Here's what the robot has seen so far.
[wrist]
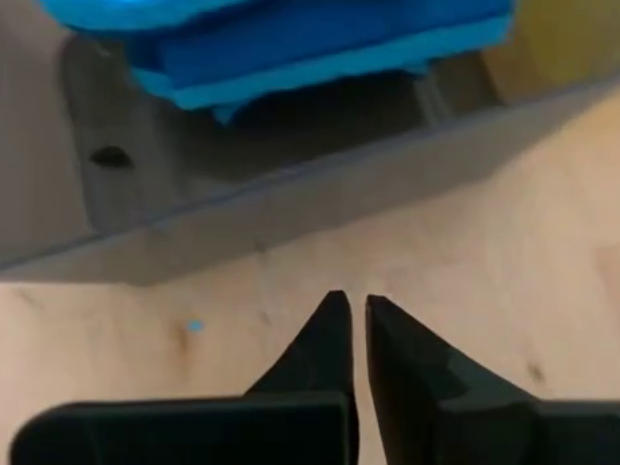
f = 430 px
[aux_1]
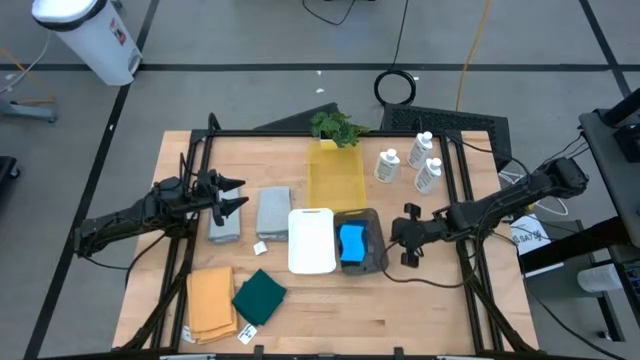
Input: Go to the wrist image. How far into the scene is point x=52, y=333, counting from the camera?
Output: Point x=52, y=333 sits about 166 mm away.
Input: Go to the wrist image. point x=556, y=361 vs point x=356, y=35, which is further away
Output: Point x=556, y=361, it's more distant.
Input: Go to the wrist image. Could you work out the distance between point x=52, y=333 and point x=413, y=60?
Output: Roughly 164 mm.
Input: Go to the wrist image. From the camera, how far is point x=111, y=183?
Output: About 179 mm.
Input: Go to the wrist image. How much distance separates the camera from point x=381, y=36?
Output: Maybe 130 mm.
